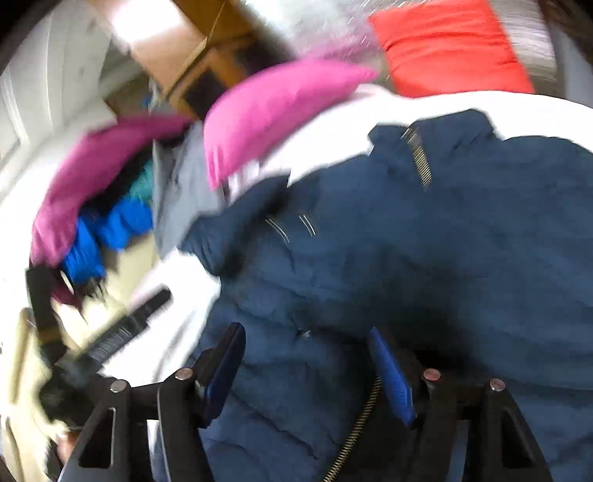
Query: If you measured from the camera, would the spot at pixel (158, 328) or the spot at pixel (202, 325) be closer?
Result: Looks like the spot at pixel (202, 325).
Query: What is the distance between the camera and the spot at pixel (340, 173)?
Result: 12.5 inches or so.
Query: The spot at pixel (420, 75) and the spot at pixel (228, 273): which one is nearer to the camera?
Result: Looks like the spot at pixel (228, 273).
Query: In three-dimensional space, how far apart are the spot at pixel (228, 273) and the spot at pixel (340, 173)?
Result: They're about 8.1 inches apart.
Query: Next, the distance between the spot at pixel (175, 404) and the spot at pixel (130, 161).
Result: It comes to 32.5 inches.
